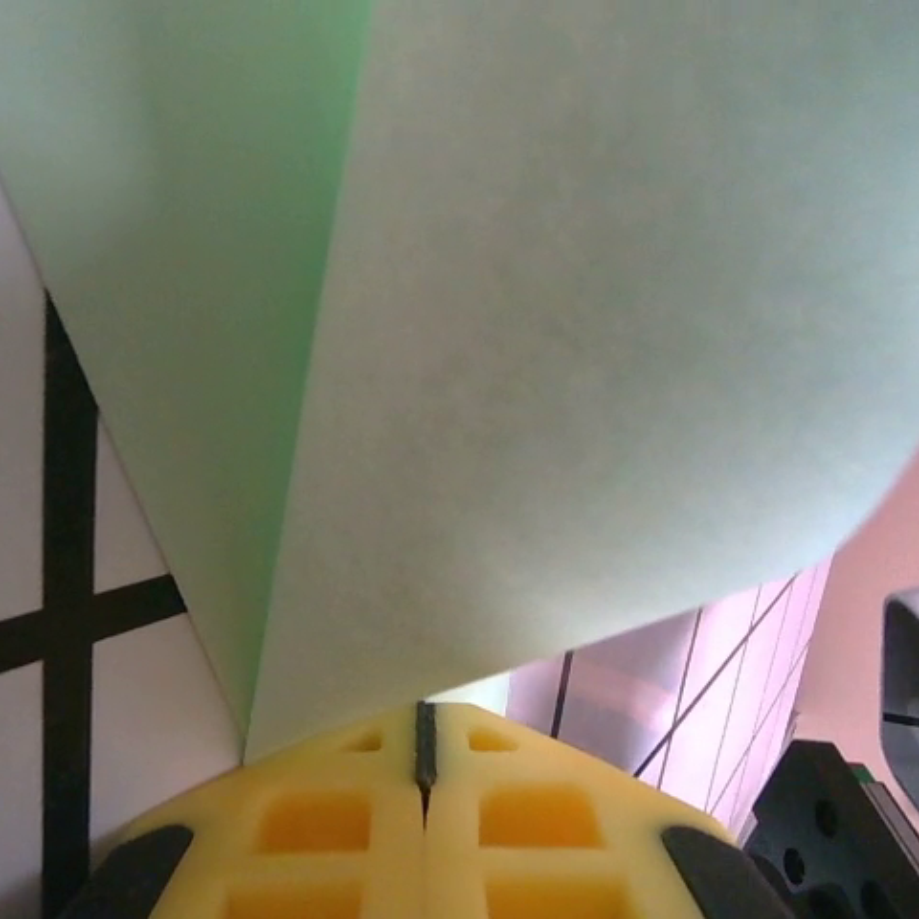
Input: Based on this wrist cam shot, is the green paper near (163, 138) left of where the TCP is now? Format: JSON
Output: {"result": true}
